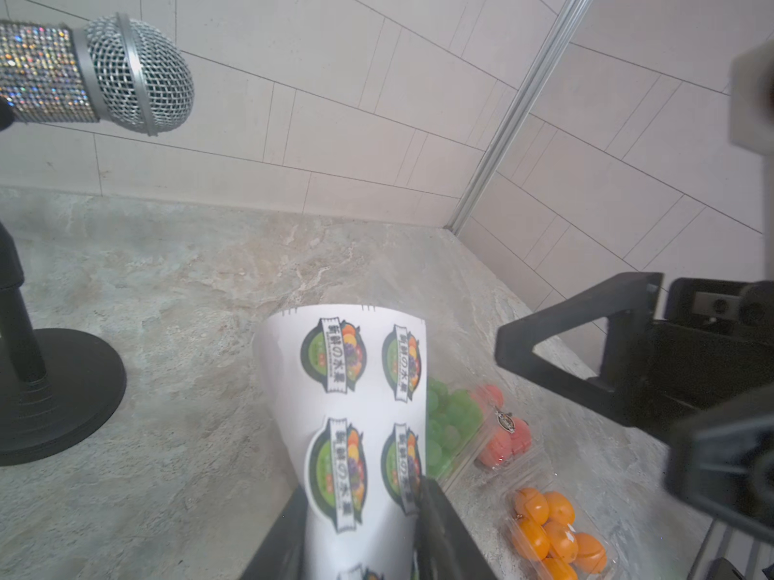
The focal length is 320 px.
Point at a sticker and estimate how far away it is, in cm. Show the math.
Position in the image: (332, 355)
Endpoints: (319, 382), (350, 323)
Size in the image = √((350 − 319)² + (382 − 323)²) = 67 px
Real size ≈ 1.8 cm
Distance = focal length × real size / size in the image = 320 × 1.8 / 67 = 8.6 cm
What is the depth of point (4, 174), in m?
0.433
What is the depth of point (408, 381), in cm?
9.5
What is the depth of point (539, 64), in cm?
68.0
